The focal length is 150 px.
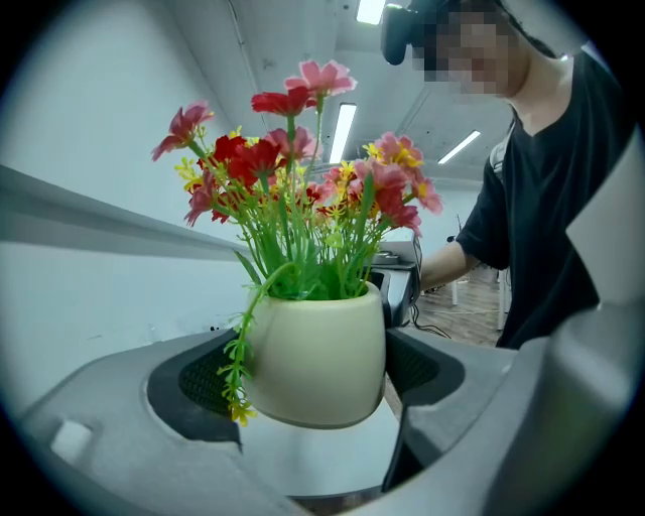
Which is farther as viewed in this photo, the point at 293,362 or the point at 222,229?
the point at 222,229

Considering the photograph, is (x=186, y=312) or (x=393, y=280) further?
(x=186, y=312)

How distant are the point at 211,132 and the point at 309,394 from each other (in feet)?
6.26

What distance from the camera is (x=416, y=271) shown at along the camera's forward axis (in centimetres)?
17.8

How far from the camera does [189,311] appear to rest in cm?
82.8

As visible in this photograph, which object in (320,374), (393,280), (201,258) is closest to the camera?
(320,374)

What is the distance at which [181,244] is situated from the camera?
87.7 centimetres

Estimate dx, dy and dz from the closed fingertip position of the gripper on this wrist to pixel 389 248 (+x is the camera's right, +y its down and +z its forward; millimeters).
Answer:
(93, -62, 98)

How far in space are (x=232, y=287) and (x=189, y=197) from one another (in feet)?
3.28

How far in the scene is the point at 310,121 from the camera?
1983mm

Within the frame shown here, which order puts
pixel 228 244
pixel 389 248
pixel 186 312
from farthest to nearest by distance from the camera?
pixel 228 244, pixel 186 312, pixel 389 248

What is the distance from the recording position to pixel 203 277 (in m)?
1.05

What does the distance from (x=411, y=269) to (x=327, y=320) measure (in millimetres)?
144

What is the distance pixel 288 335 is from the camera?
0.255 ft

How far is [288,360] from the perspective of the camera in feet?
0.24

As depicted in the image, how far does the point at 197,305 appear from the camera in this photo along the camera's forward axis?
91.5 centimetres

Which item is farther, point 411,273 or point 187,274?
point 187,274

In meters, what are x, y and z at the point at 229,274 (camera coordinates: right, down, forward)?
(-0.954, 0.212, 1.479)

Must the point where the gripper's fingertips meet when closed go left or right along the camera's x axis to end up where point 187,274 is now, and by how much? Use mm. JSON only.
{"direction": "left", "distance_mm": 952}

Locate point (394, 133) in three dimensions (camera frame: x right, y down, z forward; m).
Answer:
(1.507, -2.427, 2.386)

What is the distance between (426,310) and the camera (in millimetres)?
2130

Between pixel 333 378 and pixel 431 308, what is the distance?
2908 mm

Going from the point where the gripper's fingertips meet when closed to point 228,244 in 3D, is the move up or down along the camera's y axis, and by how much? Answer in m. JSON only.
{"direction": "up", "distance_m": 0.158}

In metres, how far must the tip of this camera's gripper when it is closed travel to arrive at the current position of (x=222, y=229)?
1.45

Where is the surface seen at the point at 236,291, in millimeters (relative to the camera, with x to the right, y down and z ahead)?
(-915, 411, 1544)

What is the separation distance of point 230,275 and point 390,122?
3.56 m

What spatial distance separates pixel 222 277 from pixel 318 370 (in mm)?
1582
